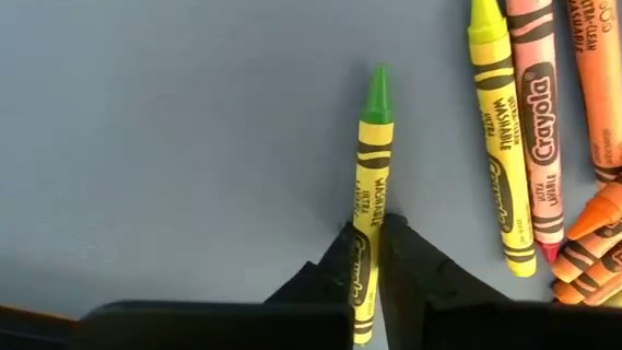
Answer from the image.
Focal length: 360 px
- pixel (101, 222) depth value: 11.0 centimetres.
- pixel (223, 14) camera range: 8.4 centimetres.
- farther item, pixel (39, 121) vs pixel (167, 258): Pixel (167, 258).
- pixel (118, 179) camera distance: 10.3 centimetres.
